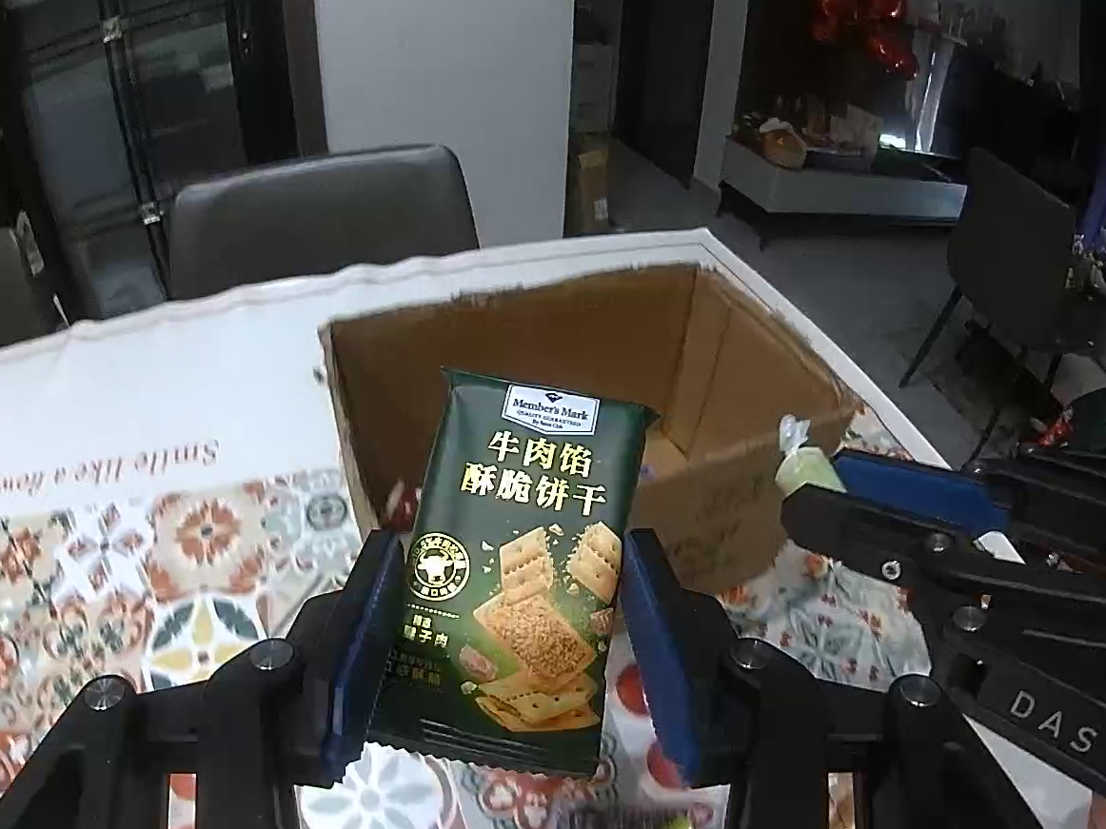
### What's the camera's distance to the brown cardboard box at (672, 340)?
about 378mm

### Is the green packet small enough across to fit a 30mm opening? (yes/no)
no

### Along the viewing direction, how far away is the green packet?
about 116mm

